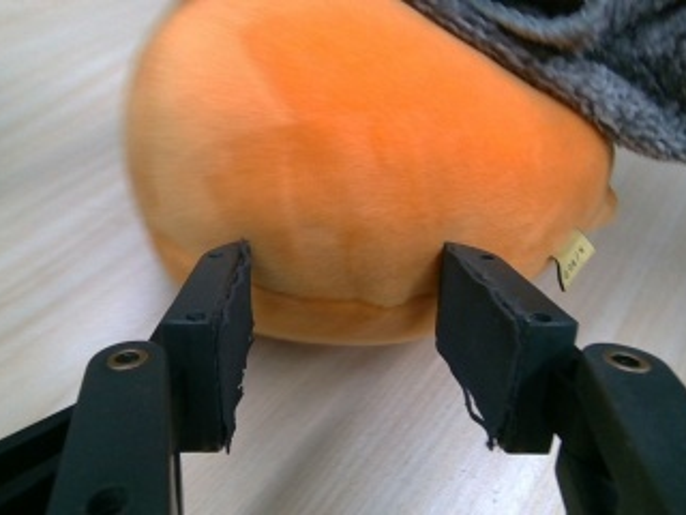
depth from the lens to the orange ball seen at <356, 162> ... 11 centimetres
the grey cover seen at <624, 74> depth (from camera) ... 13 centimetres
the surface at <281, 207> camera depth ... 10 centimetres
